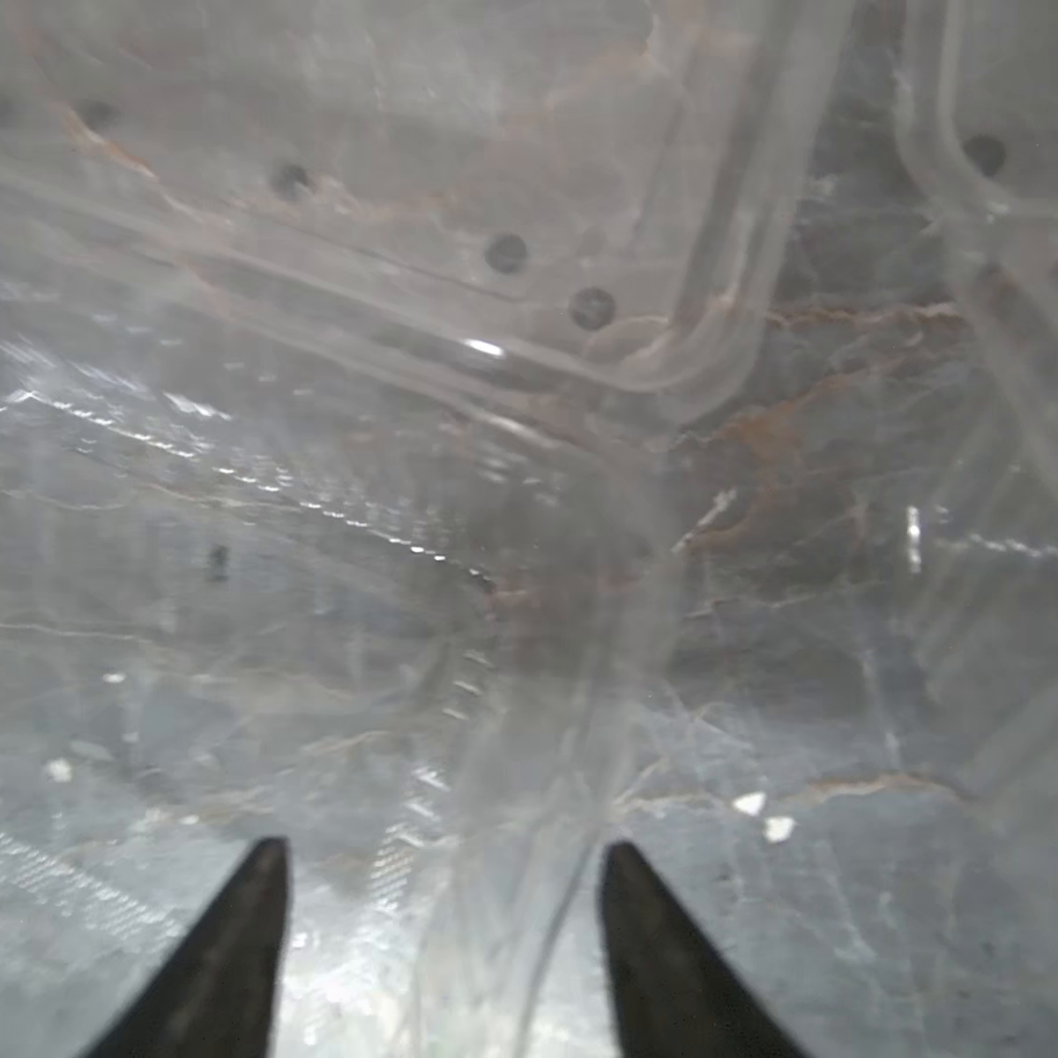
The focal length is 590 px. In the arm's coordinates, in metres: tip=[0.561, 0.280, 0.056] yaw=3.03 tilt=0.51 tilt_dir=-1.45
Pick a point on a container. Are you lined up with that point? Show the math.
Container: pixel (105, 585)
Spot straight below the gripper: (477, 785)
Offset right in the image: about -0.087 m
Offset up in the image: about 0.040 m
Image right, in the arm's axes = (cos(yaw), sin(yaw)) = (cos(3.03), sin(3.03)) = (-0.994, 0.111)
Image up, in the arm's axes = (-sin(yaw), cos(yaw)) = (-0.111, -0.994)
Move = offset right * image right + offset up * image up = -0.087 * (-0.994, 0.111) + 0.040 * (-0.111, -0.994) = (0.082, -0.049) m
Target = tip + move = (0.561, 0.280) + (0.082, -0.049) = (0.643, 0.231) m
Distance to move = sqrt(0.082^2 + (-0.049)^2) = 0.096 m
Lined up (within 0.02 m)? 0.096 >= 0.02, so no
